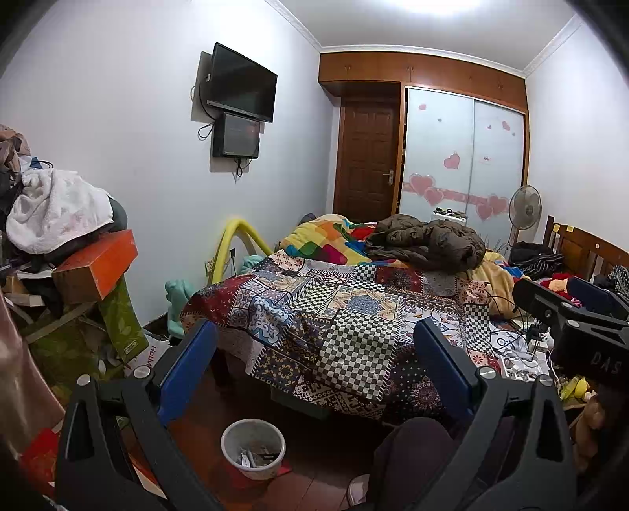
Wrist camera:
Question: How far are the bed at (339, 314) and point (220, 398) from each other?
Answer: 63.8 centimetres

Question: Depth estimate for the bed at (339, 314), please.
Answer: 71.0 centimetres

Question: camera to the bin at (253, 449) distance pls
Answer: 59.7 centimetres

